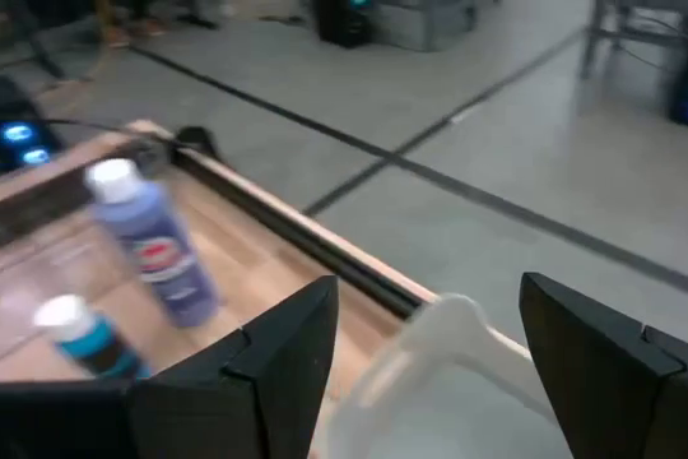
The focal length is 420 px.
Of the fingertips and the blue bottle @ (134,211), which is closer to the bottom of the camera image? the fingertips
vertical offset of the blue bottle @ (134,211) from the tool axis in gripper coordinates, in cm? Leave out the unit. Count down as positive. 4.1
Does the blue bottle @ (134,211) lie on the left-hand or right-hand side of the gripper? left
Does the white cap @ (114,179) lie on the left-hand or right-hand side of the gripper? left
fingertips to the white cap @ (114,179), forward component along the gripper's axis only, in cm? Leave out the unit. 19.0
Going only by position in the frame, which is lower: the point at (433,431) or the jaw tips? the point at (433,431)
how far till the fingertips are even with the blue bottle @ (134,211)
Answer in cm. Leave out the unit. 19.3
